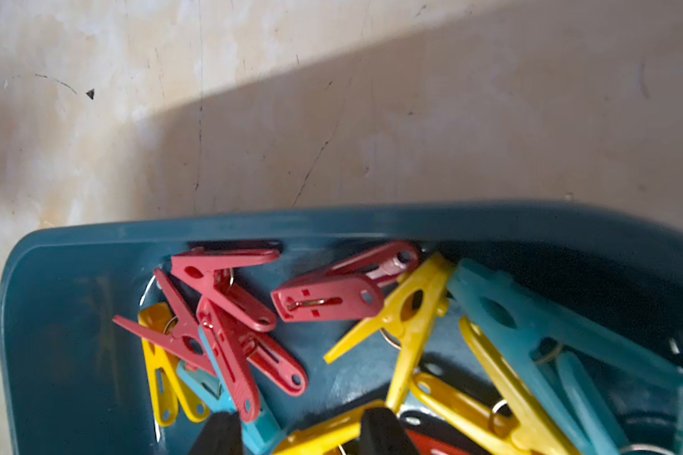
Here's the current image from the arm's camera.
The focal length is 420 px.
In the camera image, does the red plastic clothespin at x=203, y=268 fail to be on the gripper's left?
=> No.
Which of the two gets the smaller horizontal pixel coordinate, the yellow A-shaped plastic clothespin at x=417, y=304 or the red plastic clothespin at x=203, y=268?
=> The red plastic clothespin.
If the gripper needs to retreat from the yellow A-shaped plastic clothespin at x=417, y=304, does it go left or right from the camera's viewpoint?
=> Left.
